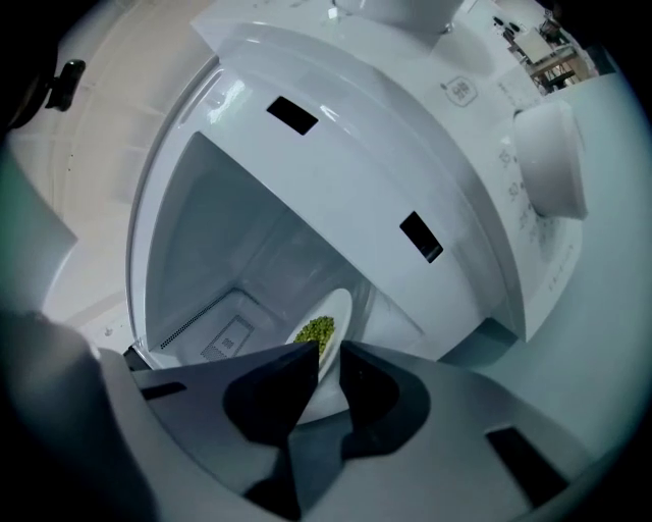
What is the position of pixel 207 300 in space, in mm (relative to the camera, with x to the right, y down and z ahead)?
(-236, 70, 249)

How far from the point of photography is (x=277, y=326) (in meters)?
0.372

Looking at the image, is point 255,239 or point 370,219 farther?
point 255,239

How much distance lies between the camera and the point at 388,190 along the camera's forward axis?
57 mm

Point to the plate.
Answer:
(338, 307)

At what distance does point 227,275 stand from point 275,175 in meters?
0.301

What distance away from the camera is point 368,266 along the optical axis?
69mm

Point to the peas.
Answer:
(315,331)

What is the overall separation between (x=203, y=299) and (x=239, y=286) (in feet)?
0.414

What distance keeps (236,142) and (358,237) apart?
72mm

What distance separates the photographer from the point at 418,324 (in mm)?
78

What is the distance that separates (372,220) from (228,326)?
14.44 inches

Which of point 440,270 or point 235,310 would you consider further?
point 235,310

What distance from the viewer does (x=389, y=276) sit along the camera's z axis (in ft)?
0.228

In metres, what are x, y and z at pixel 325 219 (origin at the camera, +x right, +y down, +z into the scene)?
(-0.001, -0.019, 0.063)

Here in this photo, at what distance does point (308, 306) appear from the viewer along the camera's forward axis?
37.5 centimetres

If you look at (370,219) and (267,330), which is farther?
(267,330)

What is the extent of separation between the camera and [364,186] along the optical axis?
0.057 meters

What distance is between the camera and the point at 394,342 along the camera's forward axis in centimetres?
9.8
